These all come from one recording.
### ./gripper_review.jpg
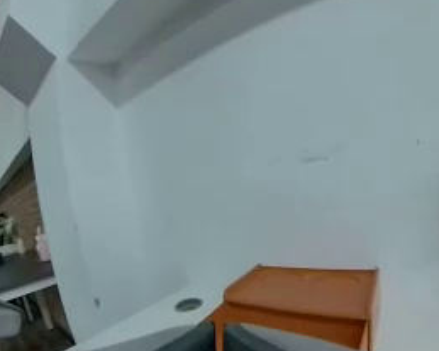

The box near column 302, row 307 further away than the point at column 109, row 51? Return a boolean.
False
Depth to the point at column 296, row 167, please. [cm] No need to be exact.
50 cm.
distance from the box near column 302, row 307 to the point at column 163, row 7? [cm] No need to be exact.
75 cm.
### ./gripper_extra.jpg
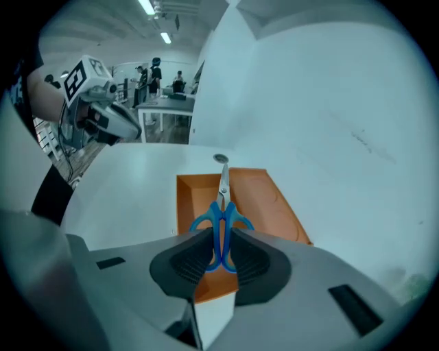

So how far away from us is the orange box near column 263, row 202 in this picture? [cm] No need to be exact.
25 cm.
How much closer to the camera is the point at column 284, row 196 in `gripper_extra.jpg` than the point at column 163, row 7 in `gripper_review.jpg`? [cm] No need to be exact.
34 cm.
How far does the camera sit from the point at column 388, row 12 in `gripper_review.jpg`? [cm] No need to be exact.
37 cm.
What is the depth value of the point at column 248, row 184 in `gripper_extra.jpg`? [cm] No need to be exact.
28 cm.
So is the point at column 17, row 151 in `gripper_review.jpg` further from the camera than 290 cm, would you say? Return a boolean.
False
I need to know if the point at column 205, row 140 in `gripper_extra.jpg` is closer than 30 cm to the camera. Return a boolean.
False
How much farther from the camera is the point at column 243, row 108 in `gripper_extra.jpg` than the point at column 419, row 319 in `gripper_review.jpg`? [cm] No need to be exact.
12 cm.
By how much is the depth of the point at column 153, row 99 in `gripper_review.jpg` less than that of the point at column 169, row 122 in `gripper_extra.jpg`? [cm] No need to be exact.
189 cm.
